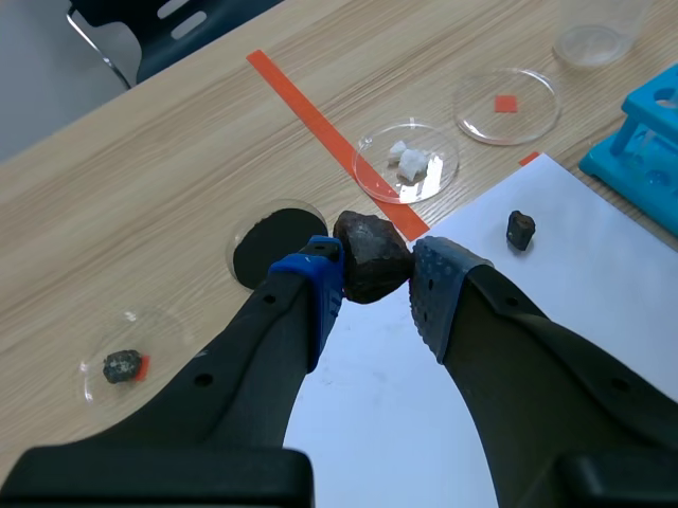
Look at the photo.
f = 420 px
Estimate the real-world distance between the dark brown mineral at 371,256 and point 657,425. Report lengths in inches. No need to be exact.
About 3 inches
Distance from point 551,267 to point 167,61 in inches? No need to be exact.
About 44 inches
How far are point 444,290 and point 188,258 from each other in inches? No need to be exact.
About 12 inches
